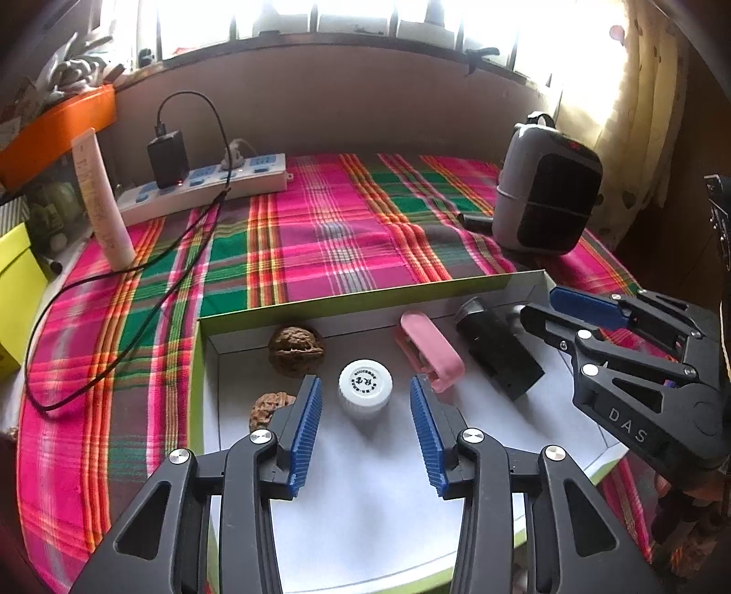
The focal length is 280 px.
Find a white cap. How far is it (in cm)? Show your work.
Location: (364, 384)
Edges: (365, 359), (365, 418)
Size in the image = 418 - 359 = 59 px
True size: about 3.0 cm
Depth = focal length * true size / size in the image = 280 * 3.0 / 59 = 14.2 cm
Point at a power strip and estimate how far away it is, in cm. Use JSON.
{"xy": [262, 174], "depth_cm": 28.3}
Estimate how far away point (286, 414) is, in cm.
9.0
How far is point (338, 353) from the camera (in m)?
0.168
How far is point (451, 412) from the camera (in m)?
0.091
